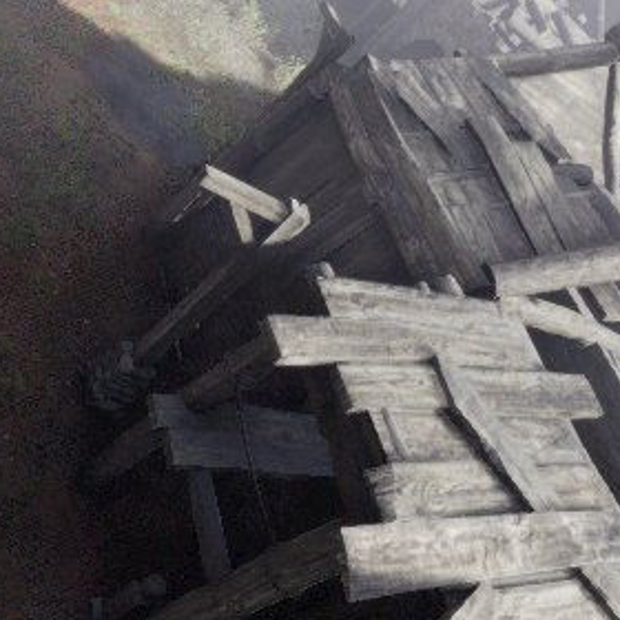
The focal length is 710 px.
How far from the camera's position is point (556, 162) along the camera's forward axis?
10.8 metres

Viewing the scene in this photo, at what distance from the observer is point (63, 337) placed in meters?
11.1

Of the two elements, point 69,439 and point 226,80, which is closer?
point 69,439

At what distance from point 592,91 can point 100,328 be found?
10181 mm

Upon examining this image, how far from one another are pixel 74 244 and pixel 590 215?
27.6 ft

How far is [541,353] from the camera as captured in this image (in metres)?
10.9

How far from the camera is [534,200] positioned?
10082mm

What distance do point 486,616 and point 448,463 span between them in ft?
4.18

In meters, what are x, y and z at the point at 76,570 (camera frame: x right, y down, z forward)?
(-3.10, 3.38, 9.30)

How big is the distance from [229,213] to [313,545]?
7140mm

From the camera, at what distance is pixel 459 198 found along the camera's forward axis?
998cm

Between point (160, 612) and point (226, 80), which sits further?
point (226, 80)

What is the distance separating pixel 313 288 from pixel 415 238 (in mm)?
2759

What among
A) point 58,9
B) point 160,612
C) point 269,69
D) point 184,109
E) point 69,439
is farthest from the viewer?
point 269,69

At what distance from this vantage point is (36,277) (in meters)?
11.3

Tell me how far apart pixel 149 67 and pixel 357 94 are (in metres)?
8.48

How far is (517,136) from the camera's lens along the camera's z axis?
11063 millimetres

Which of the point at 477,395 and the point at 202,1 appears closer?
the point at 477,395

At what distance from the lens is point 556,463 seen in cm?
750

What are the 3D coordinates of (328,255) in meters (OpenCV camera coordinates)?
(0.23, -0.85, 10.75)

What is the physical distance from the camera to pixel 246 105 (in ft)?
66.5

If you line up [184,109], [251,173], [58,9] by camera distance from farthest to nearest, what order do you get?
[184,109] → [58,9] → [251,173]

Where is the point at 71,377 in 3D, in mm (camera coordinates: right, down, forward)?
(-3771, 1037, 10861)
